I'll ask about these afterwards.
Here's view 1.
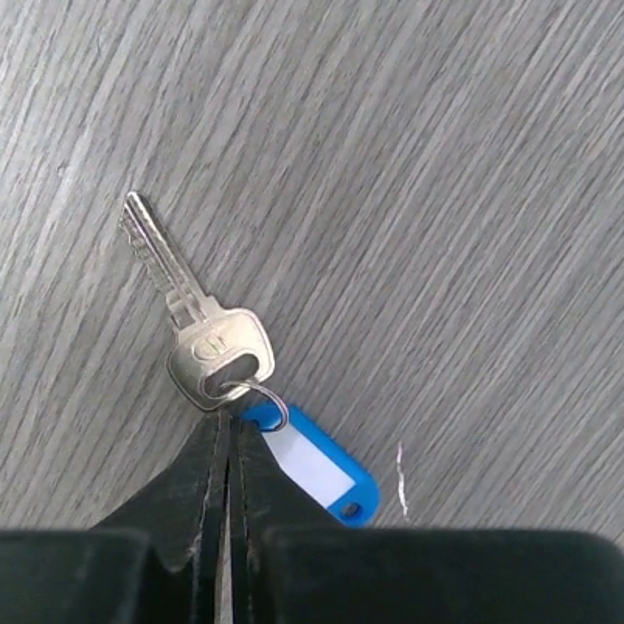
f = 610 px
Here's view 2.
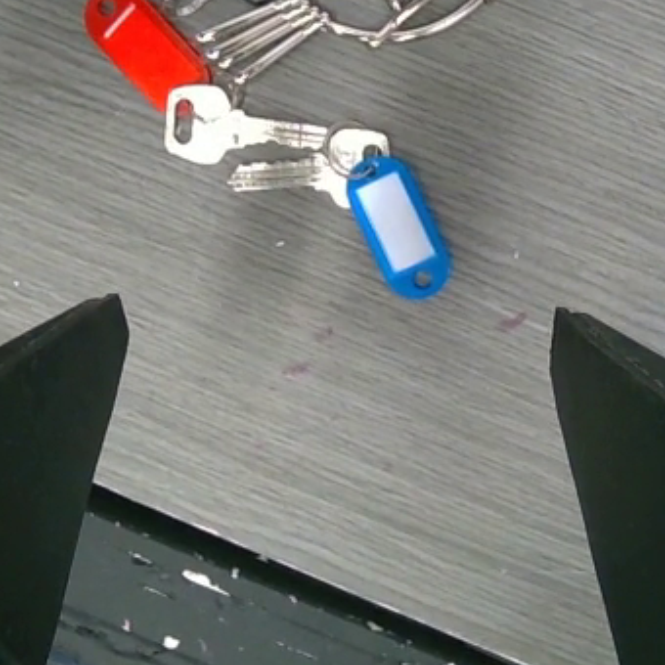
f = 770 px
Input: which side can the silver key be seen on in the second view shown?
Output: Left
